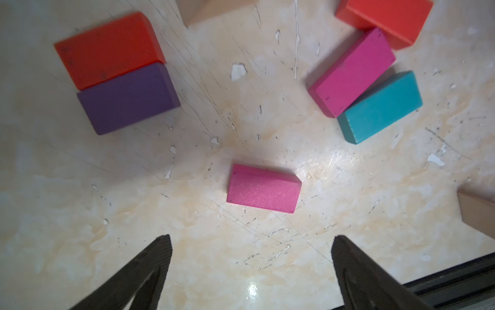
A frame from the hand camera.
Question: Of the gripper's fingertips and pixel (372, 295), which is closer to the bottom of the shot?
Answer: Pixel (372, 295) is closer to the bottom edge than the gripper's fingertips.

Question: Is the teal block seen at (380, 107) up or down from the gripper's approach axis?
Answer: In gripper coordinates, pointing straight at the teal block seen at (380, 107) requires the gripper to move up.

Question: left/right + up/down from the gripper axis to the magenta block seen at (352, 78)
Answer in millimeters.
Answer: It's 78 mm to the right and 73 mm up.

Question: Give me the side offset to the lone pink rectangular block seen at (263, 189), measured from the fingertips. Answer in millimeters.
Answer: 12 mm to the right, roughly.

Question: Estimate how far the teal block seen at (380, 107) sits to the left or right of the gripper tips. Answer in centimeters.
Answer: Maybe 10.5 cm to the right.

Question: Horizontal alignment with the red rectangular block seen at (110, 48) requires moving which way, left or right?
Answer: left

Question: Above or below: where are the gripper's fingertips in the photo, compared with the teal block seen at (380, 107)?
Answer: The gripper's fingertips appear below the teal block seen at (380, 107) in the photo.

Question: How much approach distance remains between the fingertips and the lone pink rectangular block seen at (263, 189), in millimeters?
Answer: Around 53 mm forward.

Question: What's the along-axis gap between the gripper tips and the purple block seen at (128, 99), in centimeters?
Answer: Something like 6.0 cm.

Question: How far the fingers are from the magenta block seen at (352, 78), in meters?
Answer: My estimate: 0.133 m.

